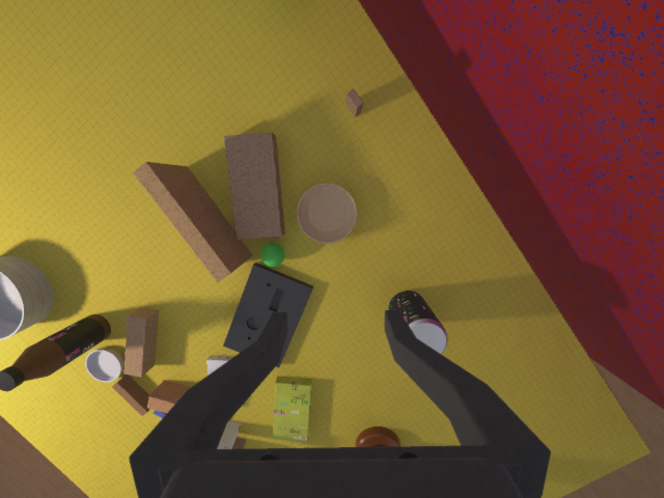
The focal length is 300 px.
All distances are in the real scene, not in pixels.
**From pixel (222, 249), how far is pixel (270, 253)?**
7.6 cm.

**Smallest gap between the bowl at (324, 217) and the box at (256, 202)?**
2.7 cm.

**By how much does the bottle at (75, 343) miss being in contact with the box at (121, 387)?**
7.9 cm.

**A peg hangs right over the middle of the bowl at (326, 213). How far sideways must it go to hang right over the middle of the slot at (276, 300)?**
17.6 cm.

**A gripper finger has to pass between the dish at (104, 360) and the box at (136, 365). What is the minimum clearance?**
2.3 cm.

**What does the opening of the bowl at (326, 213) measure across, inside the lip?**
9.2 cm.

